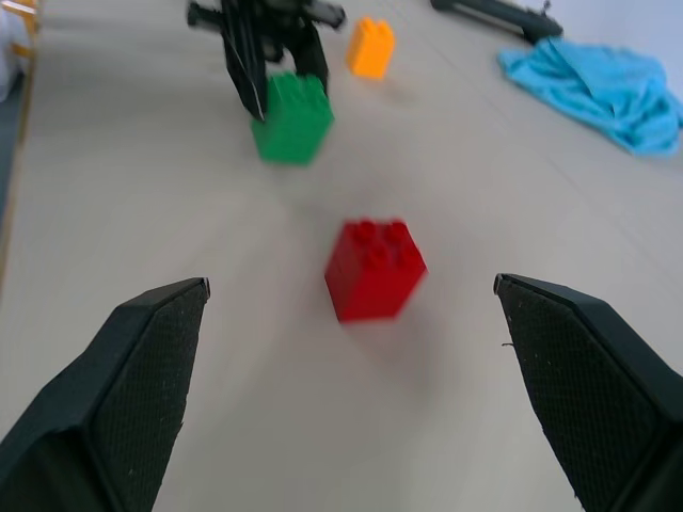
The photo places the spot at pixel (x=233, y=48) at a depth of 24.1 cm.
Taking depth into account, the spot at pixel (x=626, y=428) and the spot at pixel (x=571, y=298) are 2.4 cm apart.
Between the spot at pixel (x=626, y=428) and the spot at pixel (x=348, y=241), the one closer to the camera is the spot at pixel (x=626, y=428).
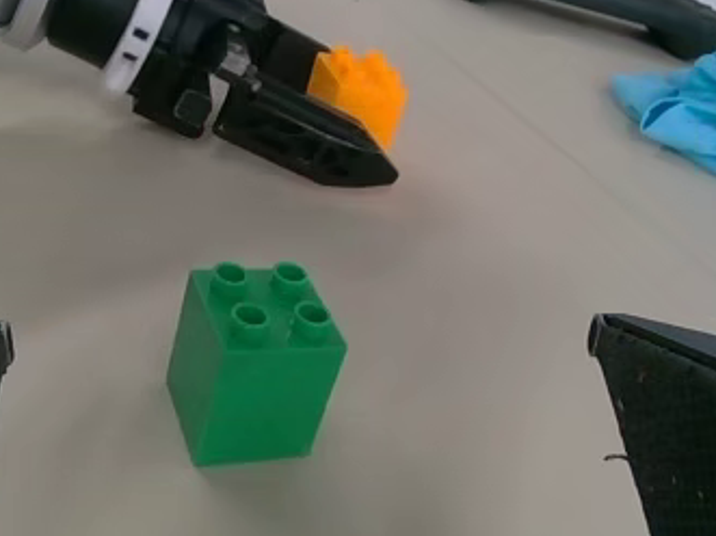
The photo places the spot at pixel (x=554, y=264) at a depth of 34.7 cm.
Taking depth into account, the spot at pixel (x=316, y=189) and the spot at pixel (x=200, y=353) are 14.8 cm apart.
Between the spot at pixel (x=254, y=413) and the spot at pixel (x=295, y=126), the one closer to the camera is the spot at pixel (x=254, y=413).
